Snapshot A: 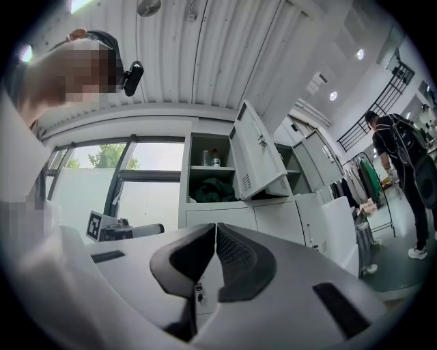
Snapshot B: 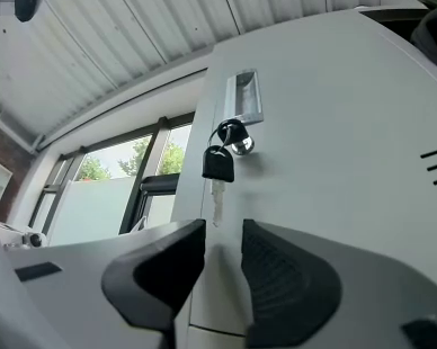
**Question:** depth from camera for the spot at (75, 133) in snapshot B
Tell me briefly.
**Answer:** Close to 1988 millimetres.

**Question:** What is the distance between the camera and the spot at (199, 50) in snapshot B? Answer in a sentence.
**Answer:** It's 1199 millimetres away.

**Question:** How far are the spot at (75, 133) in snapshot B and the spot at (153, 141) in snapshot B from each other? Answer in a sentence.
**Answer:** It's about 1597 millimetres.

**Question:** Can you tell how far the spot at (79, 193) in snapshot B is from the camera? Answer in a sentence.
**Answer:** That's 1770 millimetres.

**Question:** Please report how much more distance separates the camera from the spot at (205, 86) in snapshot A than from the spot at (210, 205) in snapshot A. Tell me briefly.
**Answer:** by 765 millimetres

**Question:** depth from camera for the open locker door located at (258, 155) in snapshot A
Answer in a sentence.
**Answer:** I'd estimate 367 millimetres.

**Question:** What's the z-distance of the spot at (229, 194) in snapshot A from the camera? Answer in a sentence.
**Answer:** The spot at (229, 194) in snapshot A sits about 594 millimetres away.

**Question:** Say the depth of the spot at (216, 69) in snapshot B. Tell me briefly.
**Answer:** 236 millimetres, roughly.

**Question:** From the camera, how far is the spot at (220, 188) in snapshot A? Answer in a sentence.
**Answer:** The depth is 570 millimetres.

